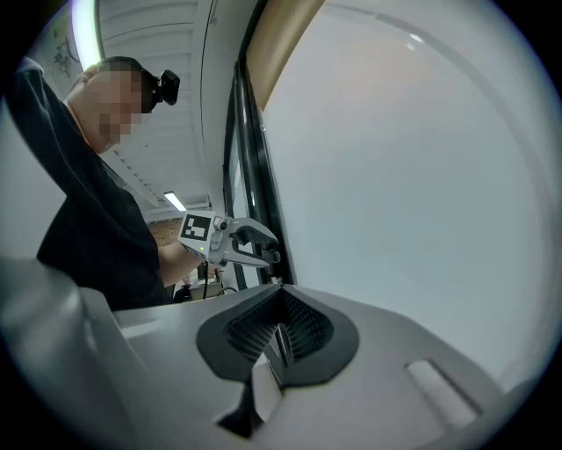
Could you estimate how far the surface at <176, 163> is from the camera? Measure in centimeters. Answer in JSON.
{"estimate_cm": 207.9}

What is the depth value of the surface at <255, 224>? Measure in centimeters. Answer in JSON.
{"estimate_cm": 28.5}

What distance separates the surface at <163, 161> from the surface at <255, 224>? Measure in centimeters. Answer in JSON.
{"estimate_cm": 295.1}

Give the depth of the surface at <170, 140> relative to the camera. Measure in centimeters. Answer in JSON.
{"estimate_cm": 152.6}

